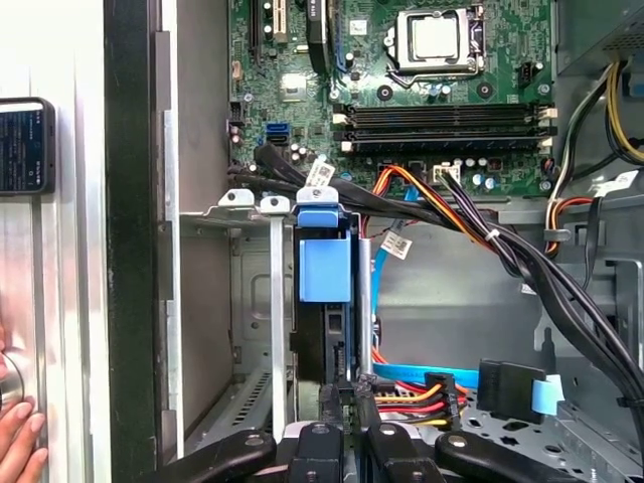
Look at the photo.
Find the depth of the spot at pixel column 8, row 247. Measure in m. Leave out the unit.
Answer:
0.338
quick q: the spot at pixel column 233, row 404 under 0.2 m from the cam?
Answer:
No
Please report the distance between the lens and the spot at pixel column 410, row 113. Measure in m. Leave out the unit.
Answer:
0.294
Given 0.5 m, is the spot at pixel column 360, row 135 nearer the camera than that?
Answer:
Yes
At what distance from the camera does the spot at pixel column 148, row 448 appear in m? Leave out the unit.
Answer:
0.152
how far away is the spot at pixel column 122, row 389 from the spot at pixel column 233, row 404
Measure in m. Leave out the unit.
Answer:
0.106
